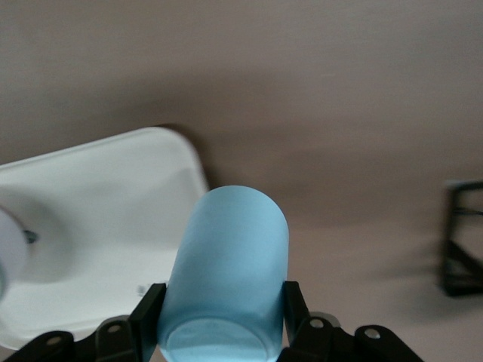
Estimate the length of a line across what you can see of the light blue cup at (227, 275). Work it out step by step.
Actual size ≈ 5.7 cm
Edges: (172, 271), (284, 280)
Size in the image = sqrt((284 - 172)^2 + (280 - 271)^2) = 112 px
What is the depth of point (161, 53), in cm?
22.7
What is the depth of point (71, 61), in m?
0.231
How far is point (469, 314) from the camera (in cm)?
33.5
